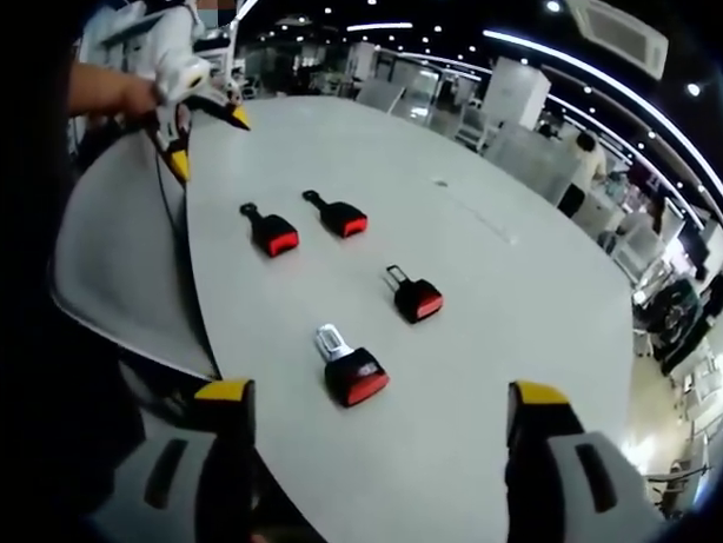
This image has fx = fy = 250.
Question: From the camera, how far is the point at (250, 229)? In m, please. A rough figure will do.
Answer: Roughly 0.37 m.

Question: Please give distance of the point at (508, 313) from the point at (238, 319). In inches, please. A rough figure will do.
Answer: Straight line: 15 in.

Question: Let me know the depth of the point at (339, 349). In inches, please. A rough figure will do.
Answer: Estimated at 10 in.

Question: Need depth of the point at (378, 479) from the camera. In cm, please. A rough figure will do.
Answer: The camera is 17 cm from the point at (378, 479).

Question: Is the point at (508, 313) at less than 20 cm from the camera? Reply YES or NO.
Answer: NO

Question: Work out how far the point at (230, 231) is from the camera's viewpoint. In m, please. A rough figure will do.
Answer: Maybe 0.36 m.

